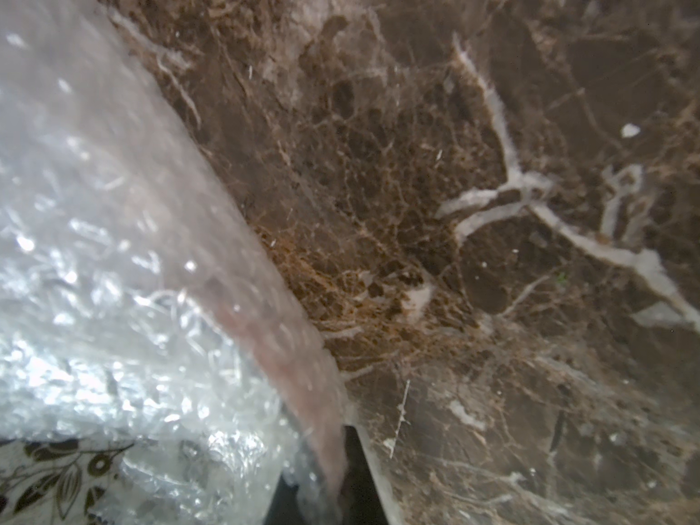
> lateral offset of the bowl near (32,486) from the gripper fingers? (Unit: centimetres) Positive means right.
-10.8
